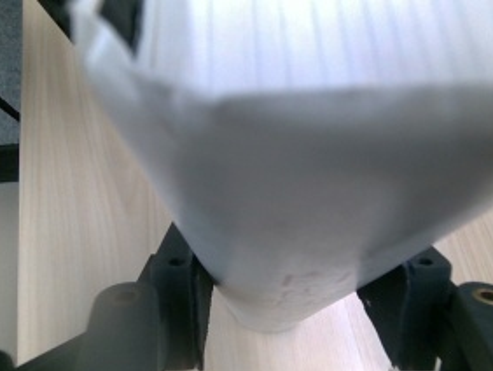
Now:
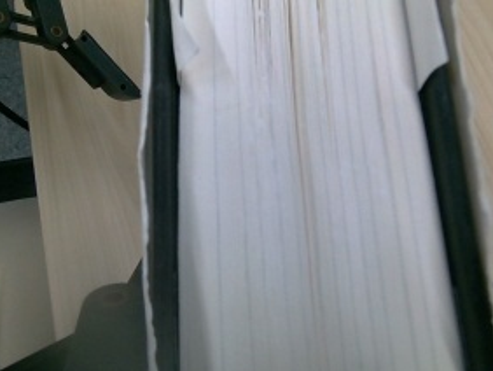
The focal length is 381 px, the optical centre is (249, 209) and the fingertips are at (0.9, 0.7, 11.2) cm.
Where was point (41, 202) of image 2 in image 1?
[18, 188]
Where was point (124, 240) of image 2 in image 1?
[108, 243]
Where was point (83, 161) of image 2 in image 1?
[73, 152]
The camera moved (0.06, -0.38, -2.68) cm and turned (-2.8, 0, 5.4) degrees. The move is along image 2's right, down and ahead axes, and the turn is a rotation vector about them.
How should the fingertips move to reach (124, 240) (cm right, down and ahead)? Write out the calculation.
Same point in image 1: (108, 243)
Lens distortion: small
Without the rotation = (108, 243) rotated by (2.8, 0, -5.4) degrees = (111, 237)
Disparity in x = 111 - 124 = -13 px
Pixels from centre = 111 - 249 = -138 px
Depth = (focal length × move right - pixels from centre × move ahead) / disparity = (381 × 0.06 - (-138) × (-2.68)) / (-13) = (22.86 - 369.84) / (-13) = -346.98 / (-13) = 26.7 cm
Right of the camera = (x - centre x) × depth / focal length = (124 - 249) × 26.7 / 381 = -8.8 cm
Down from the camera = (y - centre y) × depth / focal length = (240 - 209) × 26.7 / 381 = 2.2 cm
From the fingertips = (right, down, depth) - fingertips = (-8.8, 2.2, 26.7) - (0.9, 0.7, 11.2) = (-9.7, 1.5, 15.5) cm
Would closing now pinch that exact spot? no
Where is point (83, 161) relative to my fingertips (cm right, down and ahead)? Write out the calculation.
Same point in image 1: (73, 152)
Lens distortion: small
Without the rotation = (73, 152) rotated by (2.8, 0, -5.4) degrees = (66, 150)
Disparity in x = 66 - 83 = -17 px
Pixels from centre = 66 - 249 = -183 px
Depth = (focal length × move right - pixels from centre × move ahead) / disparity = (381 × 0.06 - (-183) × (-2.68)) / (-17) = (22.86 - 490.44) / (-17) = -467.58 / (-17) = 27.5 cm
Right of the camera = (x - centre x) × depth / focal length = (83 - 249) × 27.5 / 381 = -12.0 cm
Down from the camera = (y - centre y) × depth / focal length = (161 - 209) × 27.5 / 381 = -3.5 cm
From the fingertips = (right, down, depth) - fingertips = (-12.0, -3.5, 27.5) - (0.9, 0.7, 11.2) = (-12.9, -4.2, 16.3) cm
Would closing now pinch that exact spot? no
